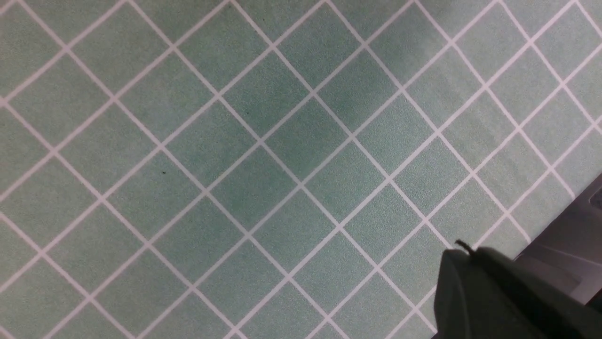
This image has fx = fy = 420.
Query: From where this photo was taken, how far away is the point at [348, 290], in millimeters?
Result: 288 millimeters.
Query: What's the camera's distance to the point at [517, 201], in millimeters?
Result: 308 millimeters.
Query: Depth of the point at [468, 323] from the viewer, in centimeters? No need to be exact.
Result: 9 centimeters.
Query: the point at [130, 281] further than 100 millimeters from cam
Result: Yes.
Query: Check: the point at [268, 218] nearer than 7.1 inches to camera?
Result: No.
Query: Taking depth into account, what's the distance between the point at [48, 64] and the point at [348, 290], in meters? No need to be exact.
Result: 0.23 meters.
